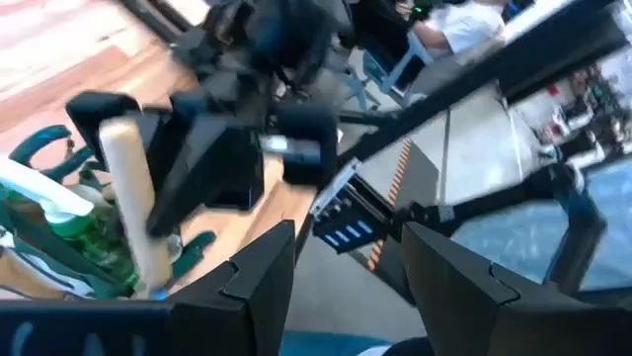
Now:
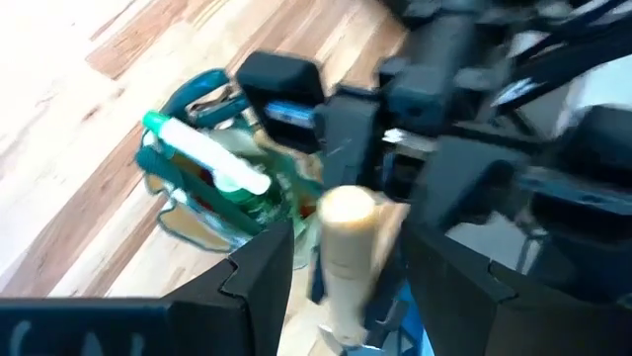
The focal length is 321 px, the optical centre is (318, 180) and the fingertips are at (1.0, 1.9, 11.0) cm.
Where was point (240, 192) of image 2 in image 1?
[72, 221]
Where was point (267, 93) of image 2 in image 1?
[95, 117]
